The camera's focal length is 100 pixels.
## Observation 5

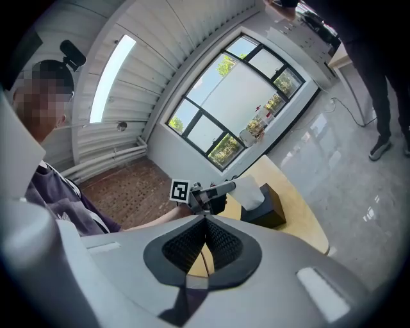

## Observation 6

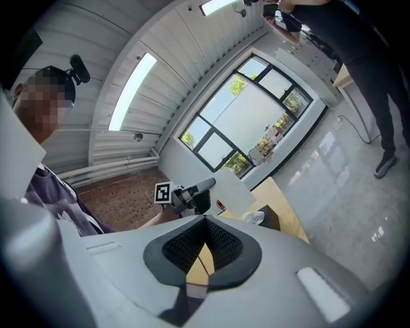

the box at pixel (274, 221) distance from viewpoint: 0.8 feet
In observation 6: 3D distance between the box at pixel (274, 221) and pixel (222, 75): 9.8 feet
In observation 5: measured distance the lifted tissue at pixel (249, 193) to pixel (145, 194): 7.4 feet
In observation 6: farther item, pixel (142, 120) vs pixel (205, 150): pixel (205, 150)
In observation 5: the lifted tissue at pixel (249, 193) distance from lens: 0.8 feet
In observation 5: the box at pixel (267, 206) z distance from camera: 0.7 feet
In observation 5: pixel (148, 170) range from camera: 7.9 feet
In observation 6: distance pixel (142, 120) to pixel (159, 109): 1.5 feet
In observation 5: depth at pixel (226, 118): 7.3 feet
